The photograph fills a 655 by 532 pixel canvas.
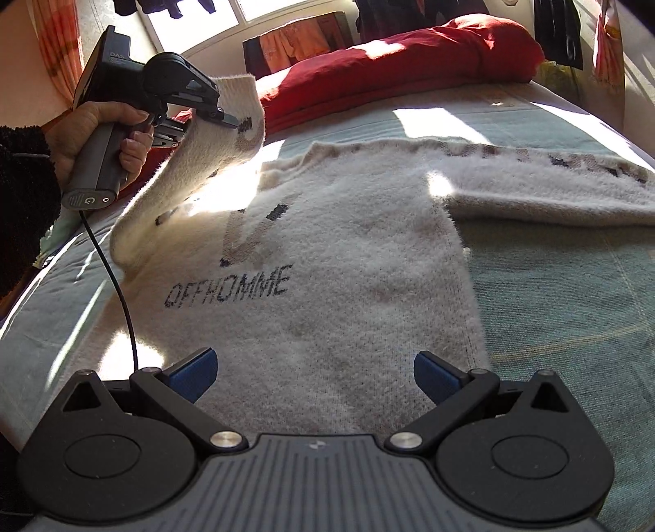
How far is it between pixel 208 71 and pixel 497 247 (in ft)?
8.738

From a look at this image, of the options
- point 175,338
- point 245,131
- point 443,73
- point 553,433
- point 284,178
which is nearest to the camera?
point 553,433

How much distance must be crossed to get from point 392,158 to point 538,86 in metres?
0.699

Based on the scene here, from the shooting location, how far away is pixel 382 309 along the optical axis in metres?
0.211

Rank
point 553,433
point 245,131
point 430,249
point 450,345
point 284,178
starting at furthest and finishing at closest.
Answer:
point 284,178 → point 245,131 → point 430,249 → point 450,345 → point 553,433

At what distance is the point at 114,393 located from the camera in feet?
0.247

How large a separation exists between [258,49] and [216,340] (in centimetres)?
188.7

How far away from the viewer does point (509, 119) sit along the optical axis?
1.364 feet

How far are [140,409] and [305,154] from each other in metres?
0.446

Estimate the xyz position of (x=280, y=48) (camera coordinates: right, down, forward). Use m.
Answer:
(-0.212, -1.357, 1.390)

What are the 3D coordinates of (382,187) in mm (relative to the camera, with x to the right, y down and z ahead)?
(72, -102, 317)

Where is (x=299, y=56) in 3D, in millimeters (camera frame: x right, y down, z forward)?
(-99, -1293, 1408)

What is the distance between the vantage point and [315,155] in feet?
1.435

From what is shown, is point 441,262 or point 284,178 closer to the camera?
point 441,262

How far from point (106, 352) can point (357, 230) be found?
0.313 metres

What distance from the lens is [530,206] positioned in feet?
0.722

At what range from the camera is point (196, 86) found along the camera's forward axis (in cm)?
23.2

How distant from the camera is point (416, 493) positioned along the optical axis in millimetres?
42

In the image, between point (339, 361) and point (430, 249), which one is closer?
point (339, 361)

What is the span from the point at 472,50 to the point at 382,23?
2.526ft

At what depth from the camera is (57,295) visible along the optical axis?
1.731 ft

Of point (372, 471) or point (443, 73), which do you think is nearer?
point (372, 471)

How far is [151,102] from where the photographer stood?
0.683 feet
